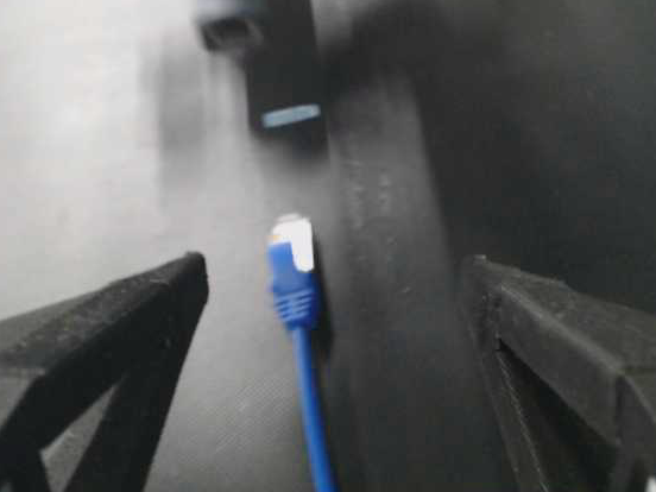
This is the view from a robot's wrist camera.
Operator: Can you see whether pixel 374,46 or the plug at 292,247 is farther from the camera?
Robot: Pixel 374,46 is the more distant one.
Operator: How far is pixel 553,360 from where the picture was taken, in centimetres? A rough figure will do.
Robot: About 10 cm from the camera.
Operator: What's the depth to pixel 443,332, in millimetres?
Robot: It's about 212 mm away.
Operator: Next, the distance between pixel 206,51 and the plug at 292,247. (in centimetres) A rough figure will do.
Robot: Roughly 11 cm.
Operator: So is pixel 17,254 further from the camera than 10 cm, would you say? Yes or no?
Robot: Yes
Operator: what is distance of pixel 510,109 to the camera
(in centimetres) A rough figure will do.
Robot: I'd say 25 cm.
